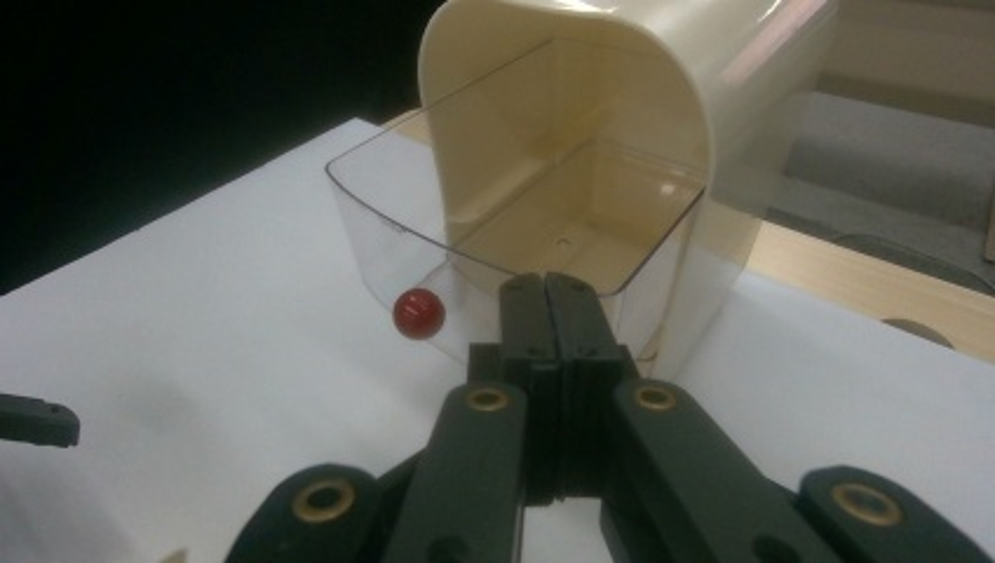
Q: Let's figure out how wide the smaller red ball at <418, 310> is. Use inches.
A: 0.7
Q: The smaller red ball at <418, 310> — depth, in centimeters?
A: 16.4
